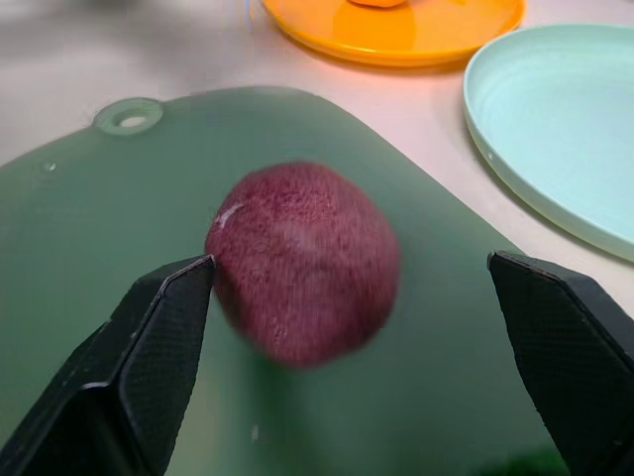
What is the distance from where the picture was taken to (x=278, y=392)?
0.378 ft

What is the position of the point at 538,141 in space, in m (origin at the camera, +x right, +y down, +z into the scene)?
(0.122, -0.052, 0.208)

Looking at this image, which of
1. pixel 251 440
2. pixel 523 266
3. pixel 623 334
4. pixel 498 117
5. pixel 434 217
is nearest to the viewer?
pixel 623 334

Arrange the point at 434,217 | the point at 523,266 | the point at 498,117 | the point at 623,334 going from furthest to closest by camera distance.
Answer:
the point at 498,117, the point at 434,217, the point at 523,266, the point at 623,334

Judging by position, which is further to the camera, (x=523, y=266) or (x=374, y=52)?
(x=374, y=52)

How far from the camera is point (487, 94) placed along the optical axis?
230 millimetres

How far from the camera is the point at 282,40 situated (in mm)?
278

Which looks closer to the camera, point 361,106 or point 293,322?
point 293,322

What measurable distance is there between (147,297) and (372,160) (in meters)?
0.151

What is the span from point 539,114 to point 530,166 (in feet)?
0.154

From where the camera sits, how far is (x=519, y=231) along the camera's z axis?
0.174 meters

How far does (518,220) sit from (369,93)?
0.117m

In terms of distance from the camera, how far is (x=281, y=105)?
22.6 cm

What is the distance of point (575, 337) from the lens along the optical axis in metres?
0.067

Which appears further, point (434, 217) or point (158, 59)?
point (158, 59)

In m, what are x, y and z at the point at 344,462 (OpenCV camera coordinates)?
(0.009, 0.060, 0.103)

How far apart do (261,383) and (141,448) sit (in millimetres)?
58

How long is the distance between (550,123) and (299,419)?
209mm

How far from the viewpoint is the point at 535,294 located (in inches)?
3.15

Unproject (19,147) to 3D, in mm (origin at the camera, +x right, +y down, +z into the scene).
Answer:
(-153, -47, 203)

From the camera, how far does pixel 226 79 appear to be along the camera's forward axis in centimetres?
24.7

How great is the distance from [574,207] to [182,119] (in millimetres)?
203

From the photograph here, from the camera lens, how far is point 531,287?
0.081 m
